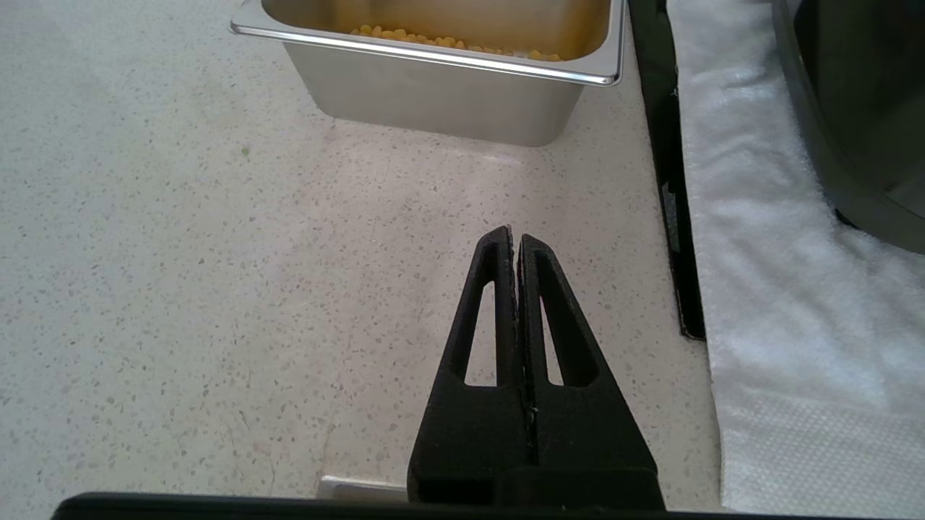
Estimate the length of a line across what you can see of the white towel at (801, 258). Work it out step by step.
True span ≈ 12.6 cm
Edge pixels: (698, 270), (899, 248)
Apparent span = sqrt((899 - 698)^2 + (270 - 248)^2) = 202 px
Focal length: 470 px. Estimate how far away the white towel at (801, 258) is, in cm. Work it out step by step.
Depth = focal length * true span / apparent span = 470 * 12.6 / 202 = 29.3 cm
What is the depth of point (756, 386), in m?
0.25
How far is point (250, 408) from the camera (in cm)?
25.4
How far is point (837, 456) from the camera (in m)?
0.24
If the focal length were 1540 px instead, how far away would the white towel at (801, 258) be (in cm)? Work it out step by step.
Depth = focal length * true span / apparent span = 1540 * 12.6 / 202 = 96.1 cm
